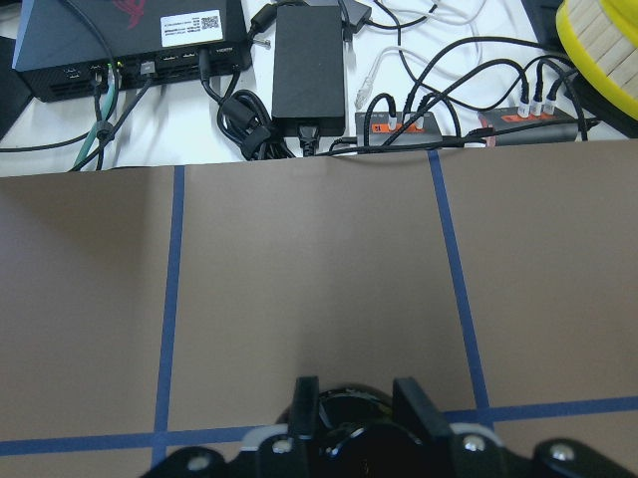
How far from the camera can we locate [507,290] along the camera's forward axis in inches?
15.17

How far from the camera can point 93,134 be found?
0.504 metres

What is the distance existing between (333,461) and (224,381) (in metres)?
0.202

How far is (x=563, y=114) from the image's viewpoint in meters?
0.525

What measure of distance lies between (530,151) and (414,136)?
119 mm

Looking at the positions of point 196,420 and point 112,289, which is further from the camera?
point 112,289

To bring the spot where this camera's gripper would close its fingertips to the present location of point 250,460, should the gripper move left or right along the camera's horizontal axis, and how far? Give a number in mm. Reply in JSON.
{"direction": "left", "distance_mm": 30}

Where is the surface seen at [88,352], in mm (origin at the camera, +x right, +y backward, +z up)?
(-187, -365, -91)

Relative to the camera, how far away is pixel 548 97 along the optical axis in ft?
1.698

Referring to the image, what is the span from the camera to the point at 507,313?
14.87 inches

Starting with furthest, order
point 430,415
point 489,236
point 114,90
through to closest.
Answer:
point 114,90 > point 489,236 > point 430,415

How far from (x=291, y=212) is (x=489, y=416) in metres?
0.231

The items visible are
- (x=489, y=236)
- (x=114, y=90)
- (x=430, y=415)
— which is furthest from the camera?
(x=114, y=90)

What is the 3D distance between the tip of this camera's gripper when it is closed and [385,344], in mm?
212

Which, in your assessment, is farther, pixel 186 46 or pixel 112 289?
pixel 186 46

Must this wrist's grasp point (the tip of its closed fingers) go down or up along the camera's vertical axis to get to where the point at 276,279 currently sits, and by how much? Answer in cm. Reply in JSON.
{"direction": "up", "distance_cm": 2.3}

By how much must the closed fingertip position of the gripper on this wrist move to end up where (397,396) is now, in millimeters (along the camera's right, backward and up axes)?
(13, 4, 5)

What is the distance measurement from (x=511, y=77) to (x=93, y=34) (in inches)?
19.82

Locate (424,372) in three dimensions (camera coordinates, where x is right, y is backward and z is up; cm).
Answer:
(7.8, -35.8, -10.5)

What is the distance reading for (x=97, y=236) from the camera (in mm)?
407

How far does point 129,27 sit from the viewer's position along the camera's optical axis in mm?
540

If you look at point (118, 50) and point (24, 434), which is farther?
point (118, 50)

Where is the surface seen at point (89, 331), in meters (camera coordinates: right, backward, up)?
(-0.189, -0.372, -0.075)

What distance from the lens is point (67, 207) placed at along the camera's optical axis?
0.419 metres

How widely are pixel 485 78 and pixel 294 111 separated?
0.246m

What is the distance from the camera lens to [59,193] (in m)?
0.426

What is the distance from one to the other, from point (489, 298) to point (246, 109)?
1.056ft
